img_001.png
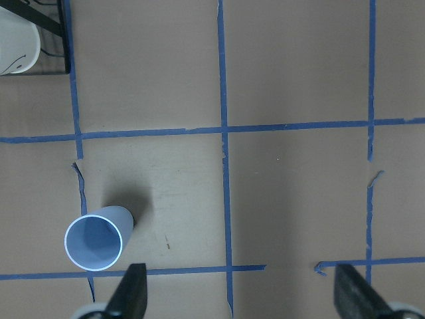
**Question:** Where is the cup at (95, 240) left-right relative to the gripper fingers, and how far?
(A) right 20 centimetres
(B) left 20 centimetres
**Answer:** (B) left 20 centimetres

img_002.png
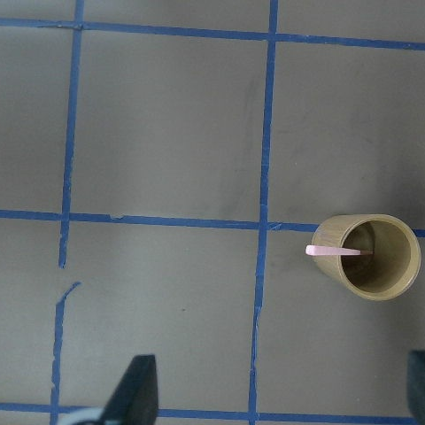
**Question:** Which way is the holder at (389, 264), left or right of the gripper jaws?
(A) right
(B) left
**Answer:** (A) right

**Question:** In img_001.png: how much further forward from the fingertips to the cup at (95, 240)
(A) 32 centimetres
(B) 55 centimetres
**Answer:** (A) 32 centimetres

